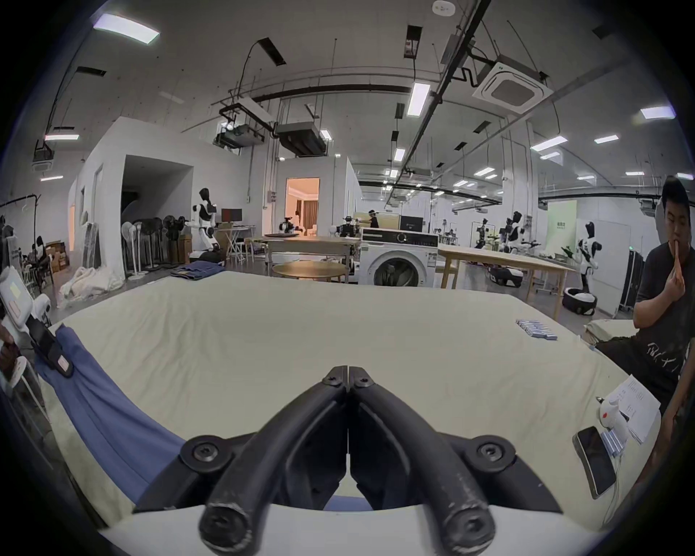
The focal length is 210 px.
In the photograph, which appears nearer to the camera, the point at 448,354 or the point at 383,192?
the point at 448,354

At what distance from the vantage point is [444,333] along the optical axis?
21.81 inches

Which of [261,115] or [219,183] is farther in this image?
[219,183]

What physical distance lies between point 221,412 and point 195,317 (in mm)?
396

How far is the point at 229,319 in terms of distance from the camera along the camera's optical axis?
546mm

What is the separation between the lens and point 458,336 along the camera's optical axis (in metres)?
0.53

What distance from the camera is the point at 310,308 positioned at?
69.3cm

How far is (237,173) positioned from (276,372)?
6.57 meters

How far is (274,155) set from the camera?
5564 mm

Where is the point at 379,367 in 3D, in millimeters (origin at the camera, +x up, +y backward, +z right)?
(-188, -403, 68)

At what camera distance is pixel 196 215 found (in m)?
2.93

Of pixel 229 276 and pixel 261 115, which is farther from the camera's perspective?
pixel 261 115

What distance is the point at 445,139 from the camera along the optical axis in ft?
22.56

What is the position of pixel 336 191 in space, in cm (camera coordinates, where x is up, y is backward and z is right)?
(266.7, -600.0, -32.9)

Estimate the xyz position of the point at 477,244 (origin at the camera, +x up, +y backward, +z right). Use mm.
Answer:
(1045, -5613, 4118)

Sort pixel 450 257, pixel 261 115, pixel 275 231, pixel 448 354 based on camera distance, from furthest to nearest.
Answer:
pixel 275 231 → pixel 261 115 → pixel 450 257 → pixel 448 354

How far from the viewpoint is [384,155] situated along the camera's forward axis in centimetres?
791.3

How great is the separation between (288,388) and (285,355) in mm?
106

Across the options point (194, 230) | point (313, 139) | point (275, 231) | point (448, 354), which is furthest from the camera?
point (275, 231)

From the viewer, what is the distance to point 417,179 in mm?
7568

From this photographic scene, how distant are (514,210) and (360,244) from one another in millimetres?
6160

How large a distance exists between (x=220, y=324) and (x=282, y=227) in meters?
3.32

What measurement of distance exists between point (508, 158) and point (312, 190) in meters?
6.61
